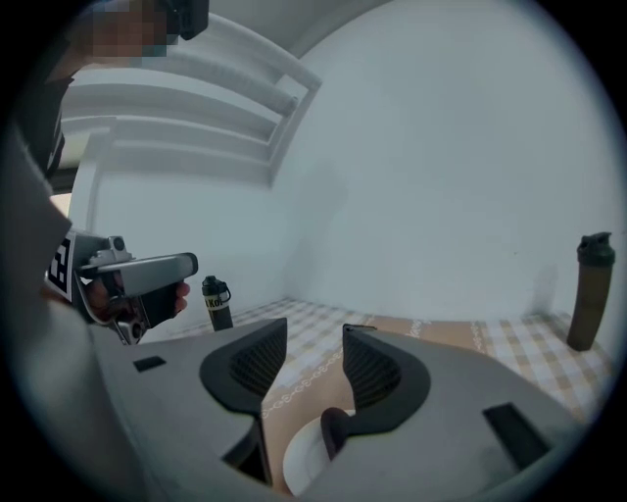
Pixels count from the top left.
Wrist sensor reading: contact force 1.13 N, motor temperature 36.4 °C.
Q1. Which object lies further away from the lens, the point at (214,131) or the point at (273,134)?
A1. The point at (273,134), I'd say.

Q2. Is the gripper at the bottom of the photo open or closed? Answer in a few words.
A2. It is open.

Q3. How far apart, point to point, are the point at (357,126) and the point at (345,266)?
A3. About 54.2 centimetres, straight-line.

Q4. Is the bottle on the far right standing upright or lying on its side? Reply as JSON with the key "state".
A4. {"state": "upright"}

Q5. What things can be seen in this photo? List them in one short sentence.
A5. There are two dark bottles, a checked tablecloth, a round white item, a white wall, a person's hand with a handheld device, and the gripper's jaws.

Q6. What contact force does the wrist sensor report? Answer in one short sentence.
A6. The wrist sensor reports a contact force of 1.13 N.

Q7. Camera distance of the dark bottle at pixel (217,302)?
A7. The camera is 43.3 centimetres from the dark bottle at pixel (217,302).

